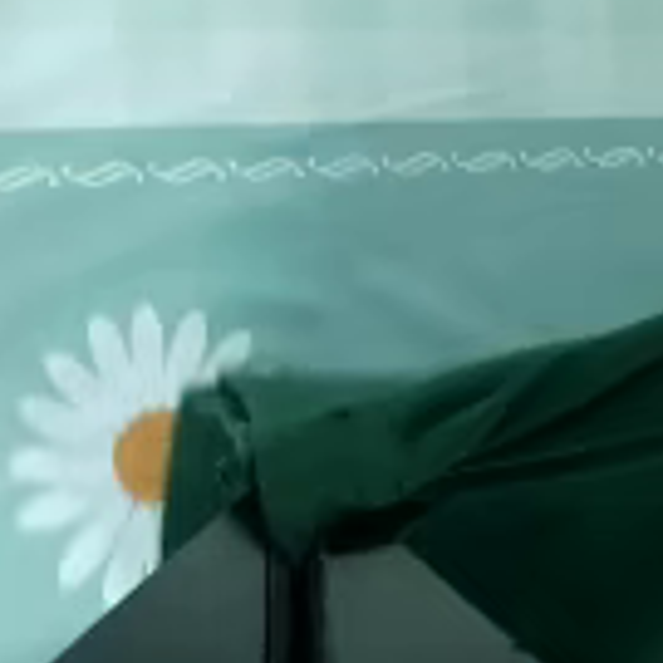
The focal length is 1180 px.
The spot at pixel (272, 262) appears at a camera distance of 48.6 cm.
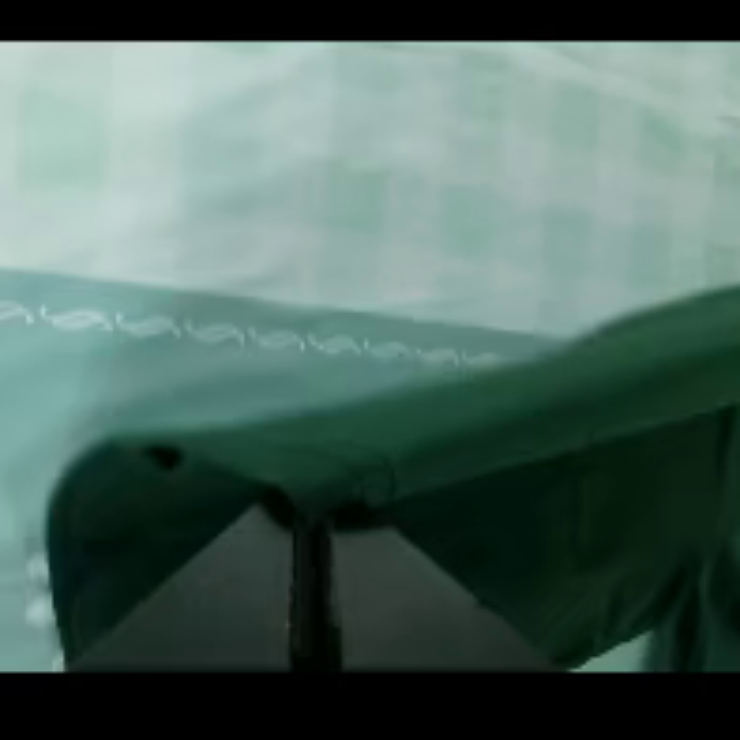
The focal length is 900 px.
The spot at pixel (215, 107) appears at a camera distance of 44.1 cm.
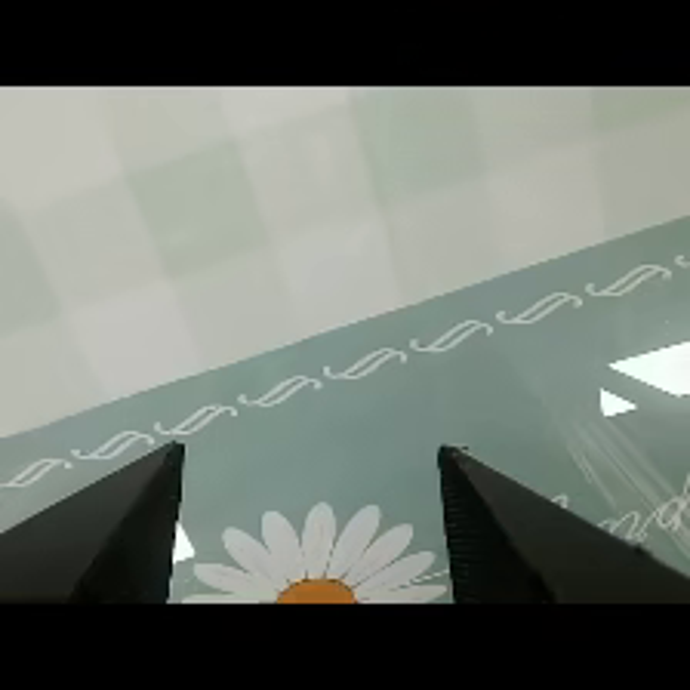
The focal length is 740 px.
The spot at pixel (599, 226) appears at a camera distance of 27.0 cm.
